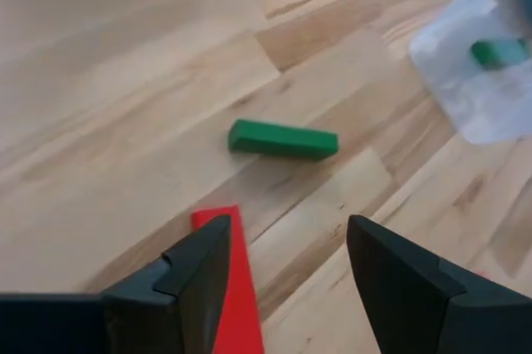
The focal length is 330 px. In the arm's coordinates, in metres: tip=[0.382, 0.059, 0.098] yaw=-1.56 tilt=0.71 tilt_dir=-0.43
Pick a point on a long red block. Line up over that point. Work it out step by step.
Long red block: at (235, 294)
Where the gripper would land: (223, 249)
Gap right in the image ≈ 0.006 m
Gap up in the image ≈ -0.026 m
Image right, in the arm's axes = (cos(yaw), sin(yaw)) = (cos(-1.56), sin(-1.56)) = (0.011, -1.000)
Image up, in the arm's axes = (-sin(yaw), cos(yaw)) = (1.000, 0.011)
Move = gap right × image right + gap up × image up = 0.006 × (0.011, -1.000) + (-0.026) × (1.000, 0.011) = (-0.026, -0.006) m
New position = tip + move = (0.382, 0.059) + (-0.026, -0.006) = (0.356, 0.053) m
Distance to move = √((-0.026)² + (-0.006)²) = 0.027 m
Already lined up (within 0.02 m)? 0.027 ≥ 0.02, so no
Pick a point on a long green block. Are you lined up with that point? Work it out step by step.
Long green block: at (283, 140)
Where the gripper would land: (223, 249)
Gap right in the image ≈ 0.033 m
Gap up in the image ≈ 0.070 m
Image right, in the arm's axes = (cos(yaw), sin(yaw)) = (cos(-1.56), sin(-1.56)) = (0.011, -1.000)
Image up, in the arm's axes = (-sin(yaw), cos(yaw)) = (1.000, 0.011)
Move = gap right × image right + gap up × image up = 0.033 × (0.011, -1.000) + 0.070 × (1.000, 0.011) = (0.070, -0.032) m
New position = tip + move = (0.382, 0.059) + (0.070, -0.032) = (0.452, 0.027) m
Distance to move = √(0.070² + (-0.032)²) = 0.077 m
Lined up (within 0.02 m)? 0.077 ≥ 0.02, so no
